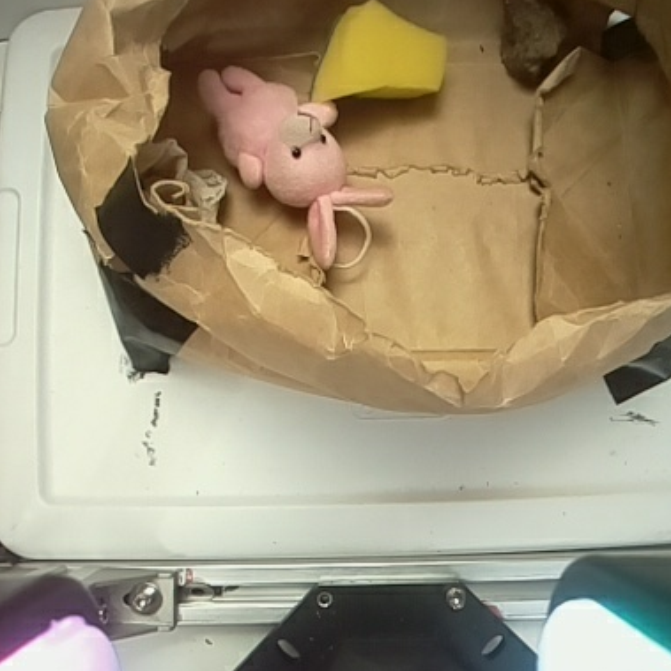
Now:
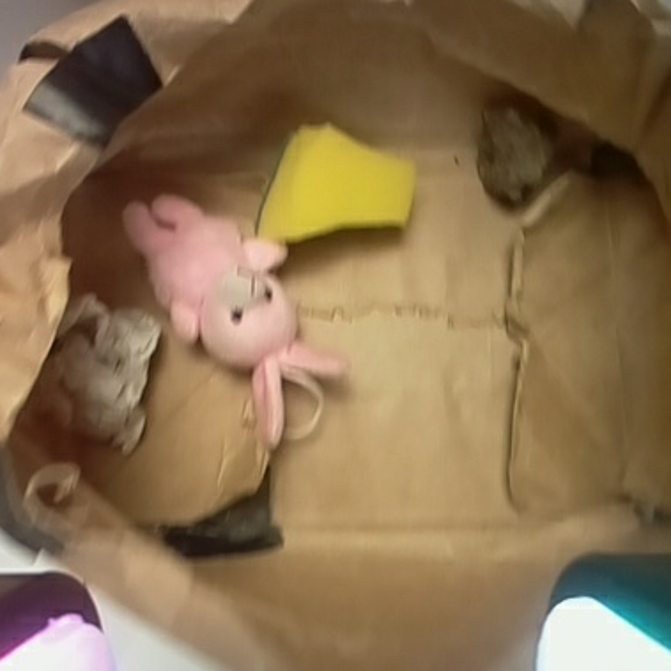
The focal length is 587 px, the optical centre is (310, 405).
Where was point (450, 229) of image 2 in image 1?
[478, 102]
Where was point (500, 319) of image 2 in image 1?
[523, 178]
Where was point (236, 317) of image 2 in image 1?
[296, 155]
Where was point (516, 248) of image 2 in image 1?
[536, 115]
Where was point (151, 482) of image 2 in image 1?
hidden
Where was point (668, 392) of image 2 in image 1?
out of view
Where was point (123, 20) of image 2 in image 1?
out of view
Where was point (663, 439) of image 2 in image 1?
out of view
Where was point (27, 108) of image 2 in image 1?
out of view
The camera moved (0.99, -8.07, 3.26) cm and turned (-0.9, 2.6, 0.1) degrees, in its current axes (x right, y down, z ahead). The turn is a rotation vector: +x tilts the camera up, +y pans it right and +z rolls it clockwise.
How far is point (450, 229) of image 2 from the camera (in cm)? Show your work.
Same point in image 1: (478, 102)
Lens distortion: too large to triangulate
Depth ≈ 26.1 cm
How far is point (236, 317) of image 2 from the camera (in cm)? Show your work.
Same point in image 1: (296, 155)
Lens distortion: small
With the camera's turn undone = (296, 155) rotated by (0.9, -2.6, -0.1) degrees = (269, 144)
Disparity in y = 144 - 317 = -173 px
Pixels from centre = 144 - 405 = -261 px
Depth = (focal length * move down - pixels from centre * move ahead) / disparity = (587 * (-8.07) - (-261) * 3.26) / (-173) = (-4737.09 - (-850.86)) / (-173) = -3886.23 / (-173) = 22.5 cm
